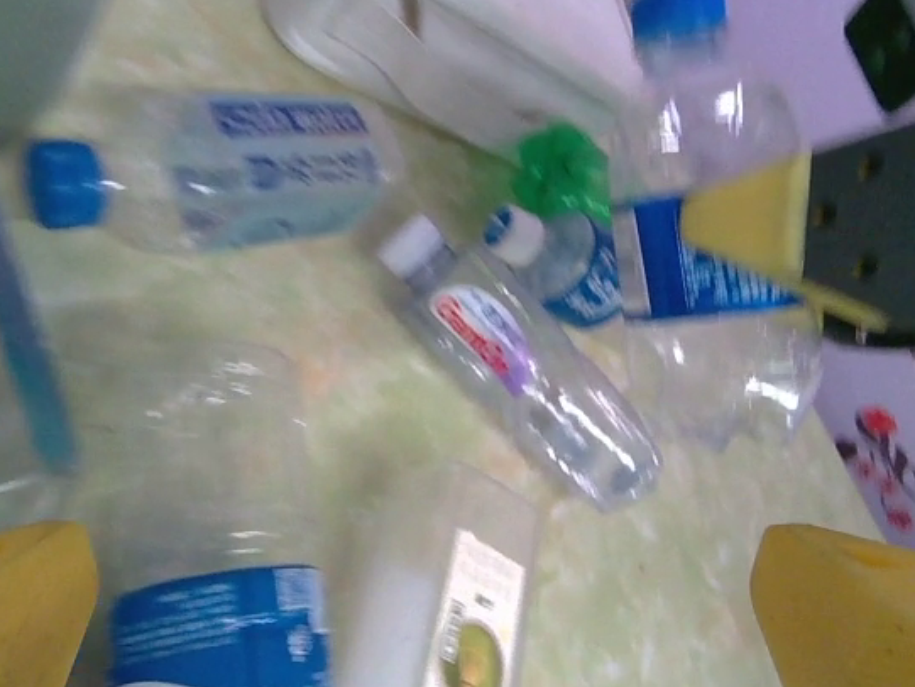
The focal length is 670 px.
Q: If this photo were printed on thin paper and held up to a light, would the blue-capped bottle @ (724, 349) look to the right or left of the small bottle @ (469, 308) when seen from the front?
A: right
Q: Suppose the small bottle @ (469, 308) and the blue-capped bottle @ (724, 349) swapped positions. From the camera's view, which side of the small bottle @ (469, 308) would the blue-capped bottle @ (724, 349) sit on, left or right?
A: left
